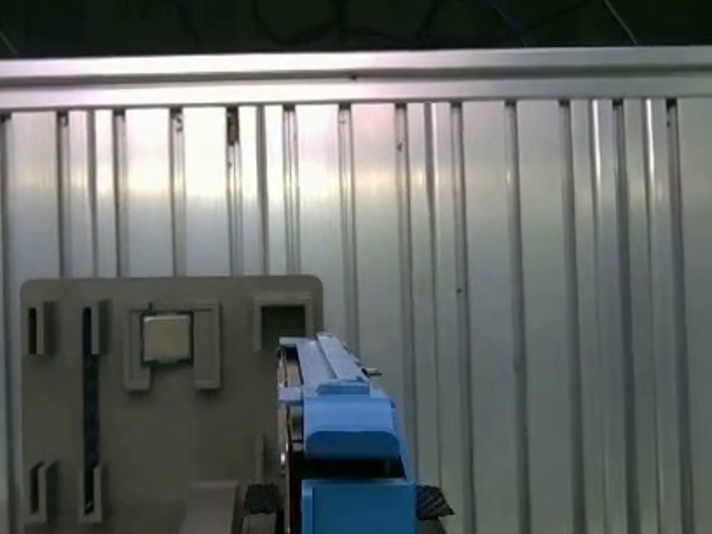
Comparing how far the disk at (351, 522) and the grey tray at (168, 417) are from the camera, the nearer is the disk.
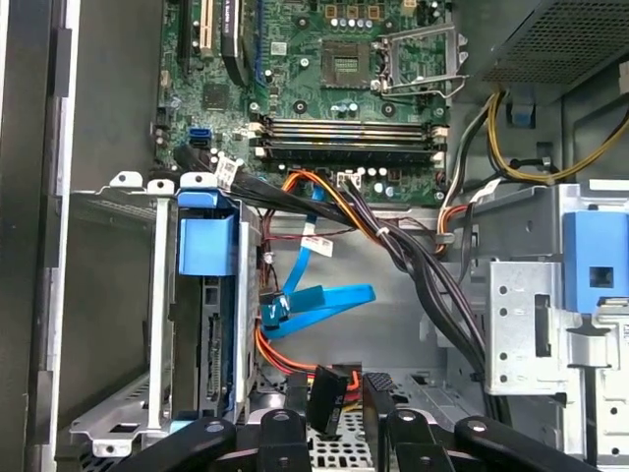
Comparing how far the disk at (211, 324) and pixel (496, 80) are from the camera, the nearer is the disk at (211, 324).
